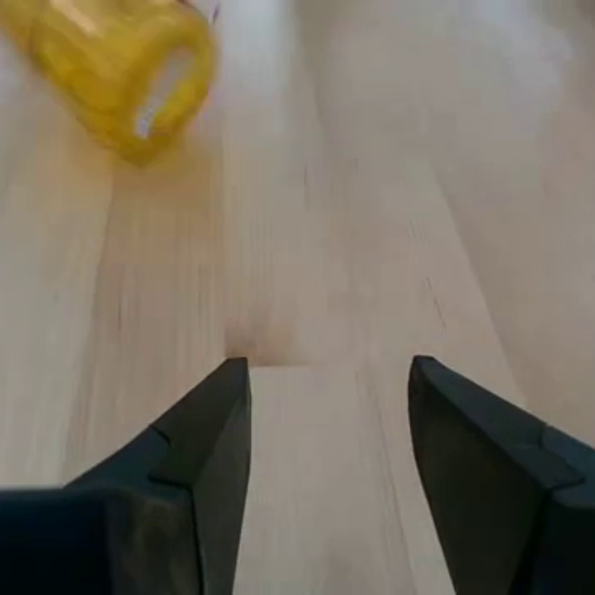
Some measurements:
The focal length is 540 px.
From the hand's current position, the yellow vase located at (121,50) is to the left.
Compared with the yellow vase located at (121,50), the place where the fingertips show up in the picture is lower.
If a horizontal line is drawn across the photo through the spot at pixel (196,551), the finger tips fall above it.
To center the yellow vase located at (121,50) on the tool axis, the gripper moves 3 inches to the left and 3 inches up.
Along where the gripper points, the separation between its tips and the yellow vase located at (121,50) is 5 inches.
